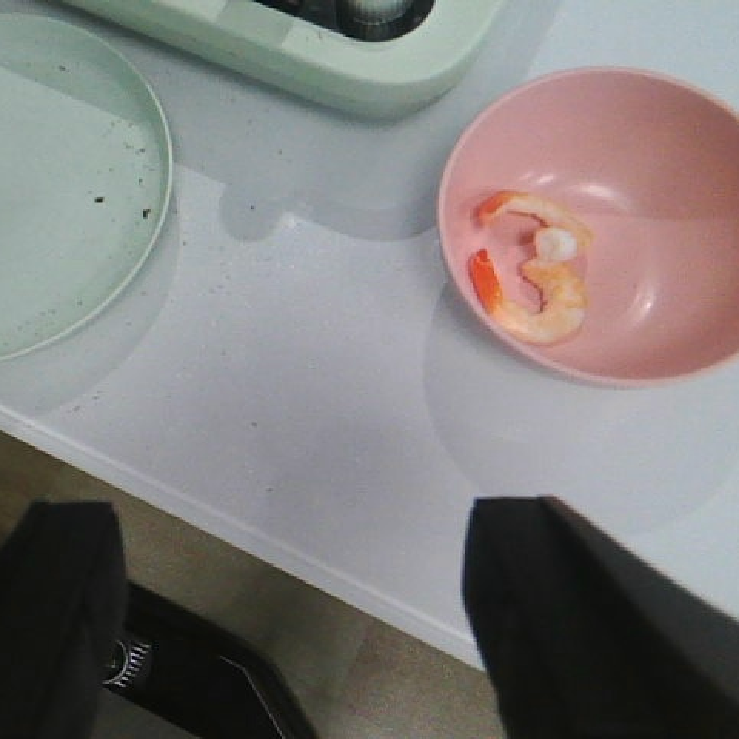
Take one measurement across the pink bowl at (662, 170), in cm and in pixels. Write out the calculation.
Physical size: about 12.7 cm
Edge pixels: (605, 68), (605, 382)
Size in the image = 382 - 68 = 314 px
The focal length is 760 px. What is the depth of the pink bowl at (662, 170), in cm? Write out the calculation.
Distance from the camera = focal length * physical size / size in the image = 760 * 12.7 / 314 = 30.7 cm
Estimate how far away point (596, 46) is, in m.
0.38
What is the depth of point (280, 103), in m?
0.38
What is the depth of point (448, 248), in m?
0.29
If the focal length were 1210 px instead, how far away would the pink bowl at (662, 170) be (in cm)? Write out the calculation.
Distance from the camera = focal length * physical size / size in the image = 1210 * 12.7 / 314 = 48.9 cm
